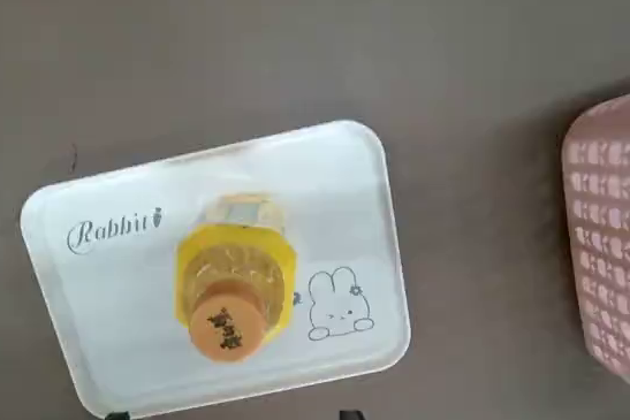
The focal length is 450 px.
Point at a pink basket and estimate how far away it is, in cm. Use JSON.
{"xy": [598, 139], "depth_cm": 31.1}
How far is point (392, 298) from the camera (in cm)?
39.3
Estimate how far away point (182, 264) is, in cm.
21.3
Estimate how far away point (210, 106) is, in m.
0.36
